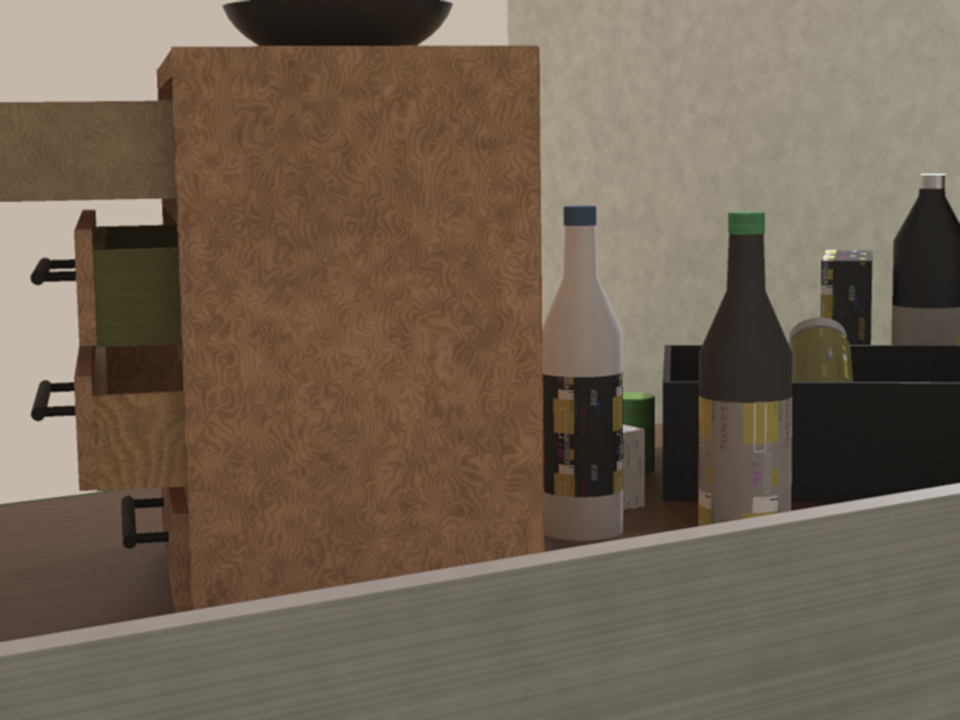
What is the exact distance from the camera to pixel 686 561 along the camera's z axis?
0.896m

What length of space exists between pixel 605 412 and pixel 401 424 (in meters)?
0.361

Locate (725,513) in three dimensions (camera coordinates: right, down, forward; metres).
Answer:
(0.200, 0.125, 1.382)

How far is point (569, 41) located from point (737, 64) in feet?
2.987

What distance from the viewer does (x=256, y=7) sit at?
1.268 metres

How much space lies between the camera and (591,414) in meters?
1.526

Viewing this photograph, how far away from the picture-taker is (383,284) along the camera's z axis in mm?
1196

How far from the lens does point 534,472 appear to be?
1.237m

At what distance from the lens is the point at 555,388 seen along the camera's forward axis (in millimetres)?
1531

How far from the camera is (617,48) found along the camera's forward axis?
22.073ft

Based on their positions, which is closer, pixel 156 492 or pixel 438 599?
pixel 438 599

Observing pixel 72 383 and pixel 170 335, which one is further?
pixel 72 383

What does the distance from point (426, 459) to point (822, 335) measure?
2.328 feet

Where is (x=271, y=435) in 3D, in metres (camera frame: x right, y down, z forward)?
(-0.147, 0.053, 1.193)

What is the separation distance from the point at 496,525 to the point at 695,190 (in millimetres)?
5367

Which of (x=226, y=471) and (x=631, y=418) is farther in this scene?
(x=631, y=418)

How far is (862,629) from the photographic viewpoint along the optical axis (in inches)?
38.15
